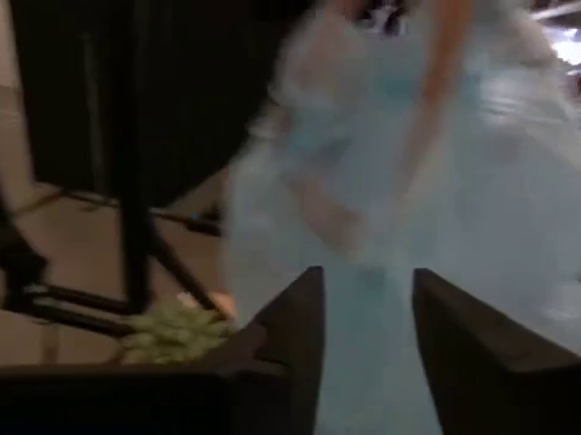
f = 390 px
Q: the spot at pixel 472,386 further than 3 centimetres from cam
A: yep
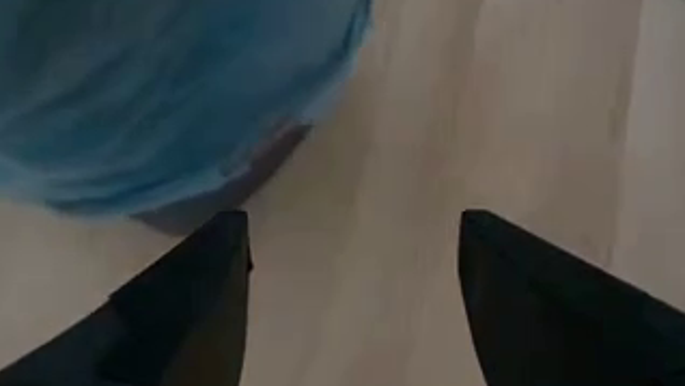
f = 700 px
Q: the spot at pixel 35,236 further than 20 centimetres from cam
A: yep
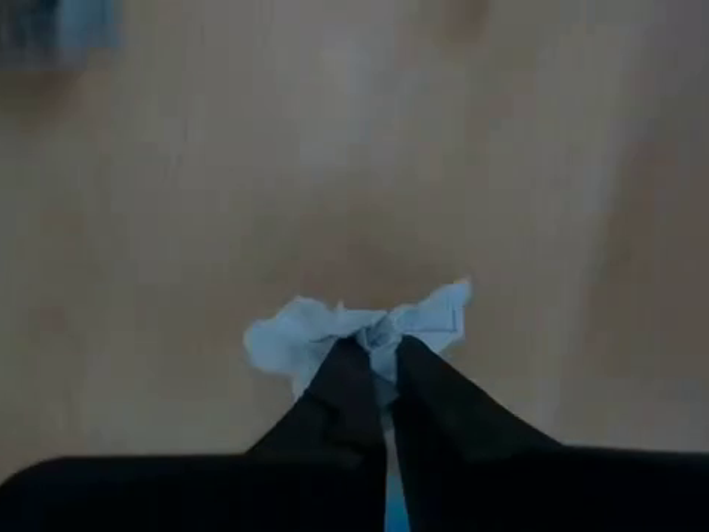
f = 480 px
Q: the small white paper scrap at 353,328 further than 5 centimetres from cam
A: yep
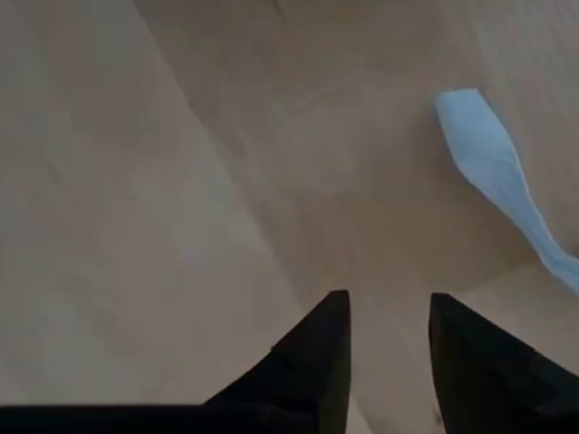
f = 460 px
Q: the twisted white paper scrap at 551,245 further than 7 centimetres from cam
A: yep
